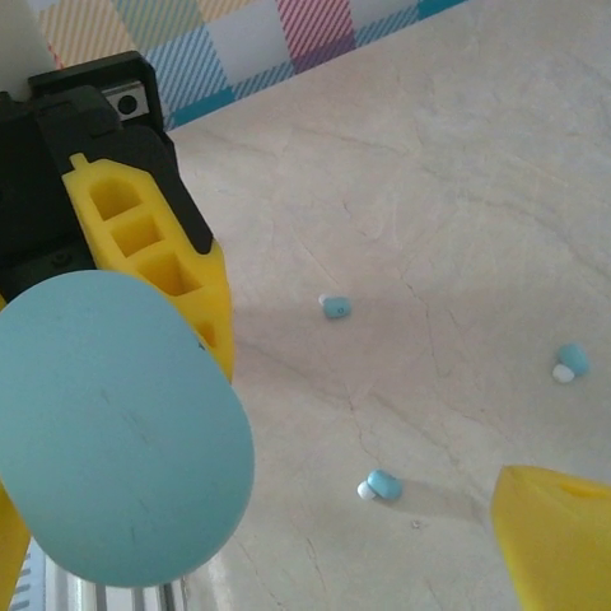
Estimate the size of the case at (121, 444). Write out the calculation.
Actual size ≈ 5.7 cm
Opposite edges: (29, 292), (196, 567)
Apparent size = √((196 − 29)² + (567 − 292)²) = 322 px
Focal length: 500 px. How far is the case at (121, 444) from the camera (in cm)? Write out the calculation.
Distance from the camera = focal length × actual size / apparent size = 500 × 5.7 / 322 = 8.9 cm
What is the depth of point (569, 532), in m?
0.072
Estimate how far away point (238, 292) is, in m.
0.461
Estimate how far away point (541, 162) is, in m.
0.433
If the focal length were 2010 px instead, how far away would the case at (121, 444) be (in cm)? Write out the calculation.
Distance from the camera = focal length × actual size / apparent size = 2010 × 5.7 / 322 = 35.6 cm
